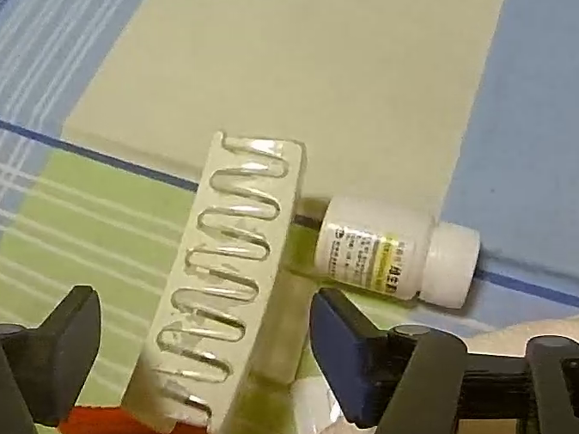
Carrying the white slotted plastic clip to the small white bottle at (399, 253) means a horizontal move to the right in the frame.
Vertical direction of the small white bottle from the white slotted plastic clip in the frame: up
